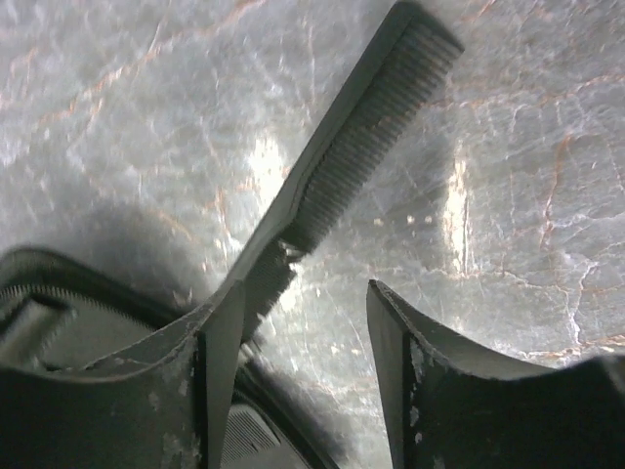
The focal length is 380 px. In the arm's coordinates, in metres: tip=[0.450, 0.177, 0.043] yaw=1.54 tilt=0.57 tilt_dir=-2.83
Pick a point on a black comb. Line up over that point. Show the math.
Black comb: pixel (411, 53)
Spot straight below the gripper: (319, 260)
Gap right in the picture: about 0.034 m
Gap up in the picture: about 0.085 m
Picture right, in the arm's axes = (cos(yaw), sin(yaw)) = (cos(1.54), sin(1.54)) = (0.031, 1.000)
Picture up, in the arm's axes = (-sin(yaw), cos(yaw)) = (-1.000, 0.031)
Move = gap right * picture right + gap up * picture up = 0.034 * (0.031, 1.000) + 0.085 * (-1.000, 0.031) = (-0.084, 0.037) m
New position = tip + move = (0.450, 0.177) + (-0.084, 0.037) = (0.366, 0.214) m
Length of the move = sqrt((-0.084)^2 + 0.037^2) = 0.092 m
Already lined up (within 0.02 m)? 0.092 >= 0.02, so no
